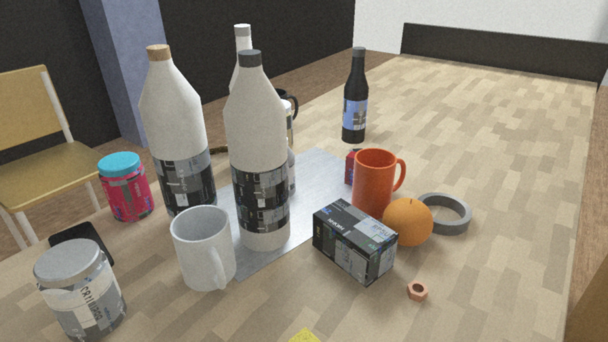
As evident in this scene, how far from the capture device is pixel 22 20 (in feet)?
7.121

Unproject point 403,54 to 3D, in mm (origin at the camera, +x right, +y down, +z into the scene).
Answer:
(459, -537, 1651)

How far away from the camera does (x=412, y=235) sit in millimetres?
559

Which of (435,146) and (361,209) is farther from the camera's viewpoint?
(435,146)

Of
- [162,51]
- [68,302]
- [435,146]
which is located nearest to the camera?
[68,302]

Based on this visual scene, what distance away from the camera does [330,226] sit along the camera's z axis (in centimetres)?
54.2

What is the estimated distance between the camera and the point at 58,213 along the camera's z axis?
207.4 centimetres

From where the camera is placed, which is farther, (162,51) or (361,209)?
(361,209)

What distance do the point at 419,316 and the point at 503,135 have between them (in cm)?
65.7

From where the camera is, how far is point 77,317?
16.84 inches

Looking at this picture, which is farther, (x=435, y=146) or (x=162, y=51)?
(x=435, y=146)

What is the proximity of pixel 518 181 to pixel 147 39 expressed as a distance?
8.225 feet

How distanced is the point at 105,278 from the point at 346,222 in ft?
1.089

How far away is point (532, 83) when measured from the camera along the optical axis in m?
1.295

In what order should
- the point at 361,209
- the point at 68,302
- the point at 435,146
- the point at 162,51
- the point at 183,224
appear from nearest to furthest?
the point at 68,302 < the point at 162,51 < the point at 183,224 < the point at 361,209 < the point at 435,146

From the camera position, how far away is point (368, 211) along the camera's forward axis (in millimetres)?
648

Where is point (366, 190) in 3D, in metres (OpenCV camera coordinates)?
(0.109, 0.034, 0.627)

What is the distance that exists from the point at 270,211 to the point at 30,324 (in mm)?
355

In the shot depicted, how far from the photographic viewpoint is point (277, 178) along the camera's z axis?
52.7 centimetres

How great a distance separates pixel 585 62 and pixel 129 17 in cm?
248.6

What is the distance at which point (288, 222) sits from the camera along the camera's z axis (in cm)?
59.4

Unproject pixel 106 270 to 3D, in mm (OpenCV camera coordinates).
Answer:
(-244, 123, 443)

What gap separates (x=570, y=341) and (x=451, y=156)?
1082mm
